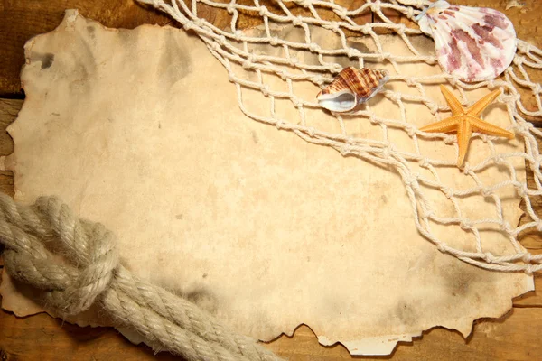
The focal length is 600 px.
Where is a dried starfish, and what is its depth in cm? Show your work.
Pixel: (466, 122)
Endpoints: (420, 128), (512, 133)
Size in the image = √((512 − 420)² + (133 − 128)²) = 92 px
True size ≈ 7.1 cm
Distance from the camera = focal length × true size / size in the image = 600 × 7.1 / 92 = 46.3 cm
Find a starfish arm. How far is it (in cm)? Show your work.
Pixel: (489, 127)
Endpoints: (467, 119), (514, 137)
Size in the image = √((514 − 467)² + (137 − 119)²) = 50 px
True size ≈ 3.9 cm
Distance from the camera = focal length × true size / size in the image = 600 × 3.9 / 50 = 46.8 cm
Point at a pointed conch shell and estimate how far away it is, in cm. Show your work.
Pixel: (351, 88)
Endpoints: (320, 104), (387, 71)
Size in the image = √((387 − 320)² + (104 − 71)²) = 75 px
True size ≈ 5.8 cm
Distance from the camera = focal length × true size / size in the image = 600 × 5.8 / 75 = 46.4 cm
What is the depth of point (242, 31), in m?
0.497
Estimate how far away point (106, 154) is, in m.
0.479
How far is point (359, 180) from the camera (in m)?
0.476
